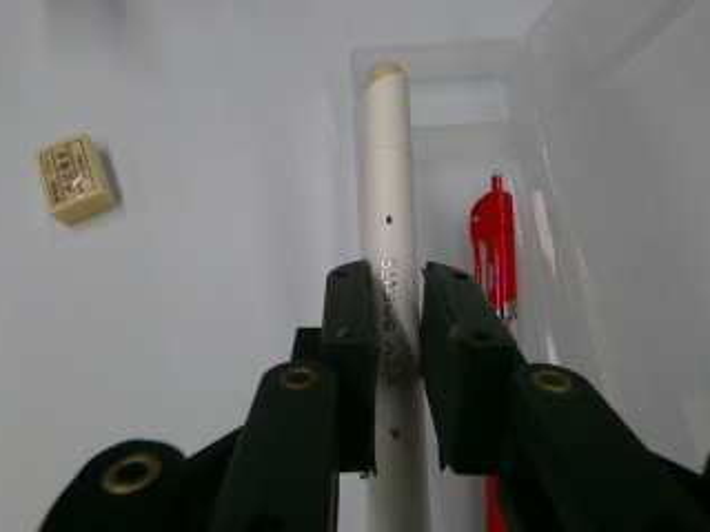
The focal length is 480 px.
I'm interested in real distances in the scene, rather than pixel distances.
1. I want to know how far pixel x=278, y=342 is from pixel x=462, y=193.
About 9.4 cm.
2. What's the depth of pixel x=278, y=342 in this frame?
17.7 cm.
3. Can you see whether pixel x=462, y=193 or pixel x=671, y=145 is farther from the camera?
Pixel x=462, y=193 is more distant.
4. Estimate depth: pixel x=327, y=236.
The depth is 19.2 cm.
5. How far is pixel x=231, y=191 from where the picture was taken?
Close to 20.1 cm.
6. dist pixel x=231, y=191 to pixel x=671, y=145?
Approximately 15.5 cm.
